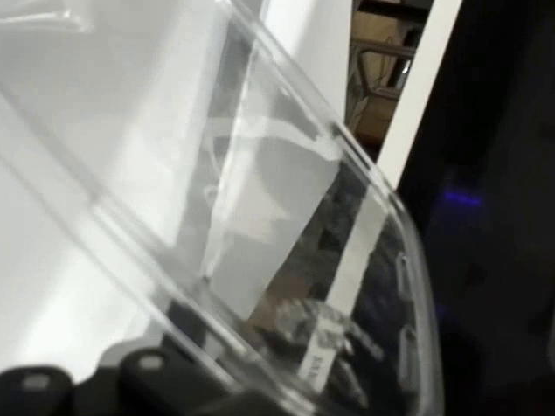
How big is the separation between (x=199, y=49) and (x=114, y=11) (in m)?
0.08

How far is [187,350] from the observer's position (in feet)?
0.41

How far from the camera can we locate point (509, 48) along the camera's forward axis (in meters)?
0.41

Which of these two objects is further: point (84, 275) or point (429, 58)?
point (429, 58)

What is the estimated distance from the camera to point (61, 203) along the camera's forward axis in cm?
27.2

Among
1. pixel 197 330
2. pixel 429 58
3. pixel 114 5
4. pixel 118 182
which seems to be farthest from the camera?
pixel 429 58

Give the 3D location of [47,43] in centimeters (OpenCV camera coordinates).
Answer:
(-8.9, -6.3, 24.8)

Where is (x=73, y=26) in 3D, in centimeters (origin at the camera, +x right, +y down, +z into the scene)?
(-8.2, -7.3, 25.9)

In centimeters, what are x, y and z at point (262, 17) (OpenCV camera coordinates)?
(-0.9, -11.3, 38.6)

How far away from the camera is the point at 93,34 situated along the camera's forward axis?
10.68 inches

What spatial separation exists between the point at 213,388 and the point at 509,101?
1.210 ft

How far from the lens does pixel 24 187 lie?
25.7cm

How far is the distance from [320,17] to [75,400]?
0.46 m

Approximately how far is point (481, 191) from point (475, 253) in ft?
0.14

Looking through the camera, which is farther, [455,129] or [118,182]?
[455,129]

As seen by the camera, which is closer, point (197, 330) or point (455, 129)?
point (197, 330)

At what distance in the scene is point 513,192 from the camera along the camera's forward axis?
43.1 cm

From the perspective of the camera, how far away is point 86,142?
0.937 feet

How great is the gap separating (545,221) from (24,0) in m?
0.34

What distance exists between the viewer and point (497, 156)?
0.43 m

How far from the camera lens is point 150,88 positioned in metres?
0.32

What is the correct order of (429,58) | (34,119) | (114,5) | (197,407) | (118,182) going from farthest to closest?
(429,58) > (118,182) > (114,5) > (34,119) > (197,407)

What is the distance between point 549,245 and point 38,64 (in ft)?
1.10
